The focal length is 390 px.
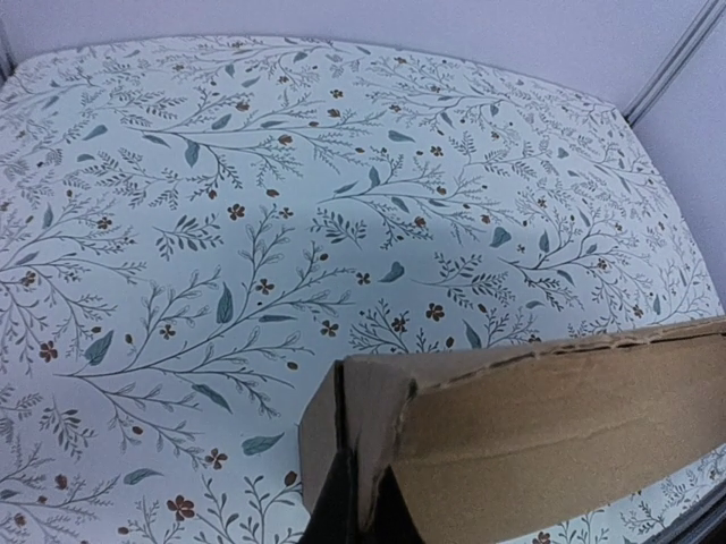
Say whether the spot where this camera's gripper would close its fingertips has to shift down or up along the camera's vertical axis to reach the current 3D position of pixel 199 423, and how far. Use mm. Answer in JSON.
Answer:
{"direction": "down", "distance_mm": 60}

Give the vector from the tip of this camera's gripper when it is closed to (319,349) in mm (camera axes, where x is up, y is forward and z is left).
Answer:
(-12, 200, 31)

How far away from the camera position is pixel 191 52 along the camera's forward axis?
0.441 metres

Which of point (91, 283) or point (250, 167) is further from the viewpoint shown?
point (250, 167)

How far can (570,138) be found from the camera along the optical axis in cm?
52.1

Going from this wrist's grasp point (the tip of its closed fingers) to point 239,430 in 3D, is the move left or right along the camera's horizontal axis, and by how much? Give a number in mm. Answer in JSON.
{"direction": "left", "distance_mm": 86}

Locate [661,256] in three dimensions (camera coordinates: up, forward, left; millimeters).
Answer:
(14, 447, -442)

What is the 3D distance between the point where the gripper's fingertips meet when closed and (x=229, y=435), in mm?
193

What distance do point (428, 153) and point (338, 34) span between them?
0.840ft

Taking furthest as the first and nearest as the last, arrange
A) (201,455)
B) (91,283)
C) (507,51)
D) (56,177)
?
(507,51) > (56,177) > (91,283) > (201,455)

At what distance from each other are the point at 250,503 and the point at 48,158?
40.2 centimetres

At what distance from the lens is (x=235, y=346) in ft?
0.918

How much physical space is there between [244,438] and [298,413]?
0.145 ft

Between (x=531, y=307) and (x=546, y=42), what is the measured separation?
0.479m

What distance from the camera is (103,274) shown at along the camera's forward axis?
28.1 centimetres

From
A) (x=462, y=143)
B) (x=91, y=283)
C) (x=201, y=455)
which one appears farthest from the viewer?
(x=462, y=143)

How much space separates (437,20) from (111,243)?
1.723 feet

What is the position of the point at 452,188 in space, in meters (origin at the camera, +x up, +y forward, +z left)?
(0.084, 0.404, -0.100)

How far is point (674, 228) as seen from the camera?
49.0 centimetres

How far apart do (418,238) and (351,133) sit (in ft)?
0.485

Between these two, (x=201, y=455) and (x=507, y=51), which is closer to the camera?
(x=201, y=455)

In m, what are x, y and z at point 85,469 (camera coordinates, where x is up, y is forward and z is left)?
(-0.149, 0.207, 0.200)

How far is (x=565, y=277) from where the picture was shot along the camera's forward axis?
381 millimetres

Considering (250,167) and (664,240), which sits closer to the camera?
(250,167)

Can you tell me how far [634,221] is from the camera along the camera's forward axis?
46.5 cm

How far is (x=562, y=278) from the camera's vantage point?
379mm

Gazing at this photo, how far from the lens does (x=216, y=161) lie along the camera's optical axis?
0.359 m
